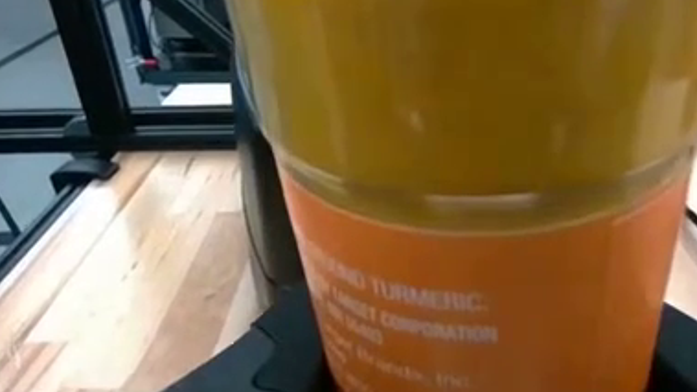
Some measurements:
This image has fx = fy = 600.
Q: what is distance of the point at (87, 170) to the camera
A: around 61.2 centimeters
Q: Please give distance of the turmeric jar at (486, 212) from the point at (32, 391).
A: around 40.9 centimeters
Q: How far does the camera sit from the turmeric jar at (486, 212)?
A: around 4.9 centimeters
Q: depth of the point at (32, 391)
A: around 38.5 centimeters
Q: Which is at less depth: the point at (43, 91) or the point at (79, 81)?
A: the point at (79, 81)
Q: From the camera, how far is the point at (534, 310)?
A: around 5.4 centimeters
Q: At what distance from the camera does the point at (67, 273) appear?
A: around 48.5 centimeters
Q: Tell me how far into the scene the point at (315, 39) sits, measured from the camera.
A: around 4.7 centimeters
